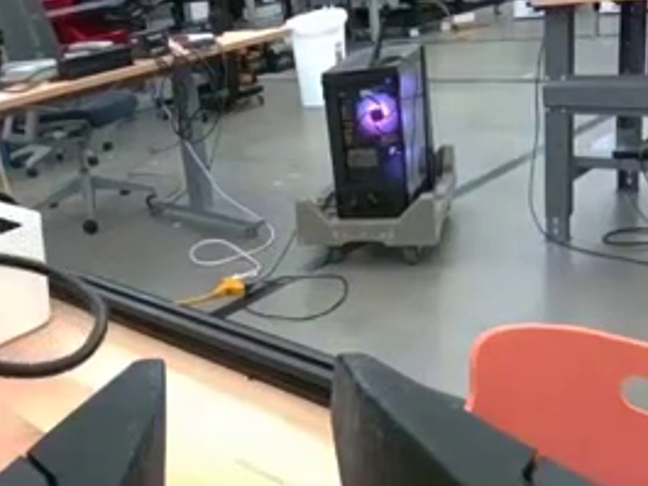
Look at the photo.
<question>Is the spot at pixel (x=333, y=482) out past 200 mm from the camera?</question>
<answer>yes</answer>
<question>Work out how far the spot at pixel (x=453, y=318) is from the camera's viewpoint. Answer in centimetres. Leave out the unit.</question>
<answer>239.8</answer>
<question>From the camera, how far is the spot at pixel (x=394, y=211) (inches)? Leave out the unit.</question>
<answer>111.1</answer>
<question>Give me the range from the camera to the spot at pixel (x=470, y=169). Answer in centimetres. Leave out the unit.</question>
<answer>360.0</answer>
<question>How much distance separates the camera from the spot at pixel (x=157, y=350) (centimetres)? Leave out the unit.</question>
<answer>52.2</answer>
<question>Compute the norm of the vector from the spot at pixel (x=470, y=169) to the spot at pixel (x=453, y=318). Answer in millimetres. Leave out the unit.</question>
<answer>1339</answer>
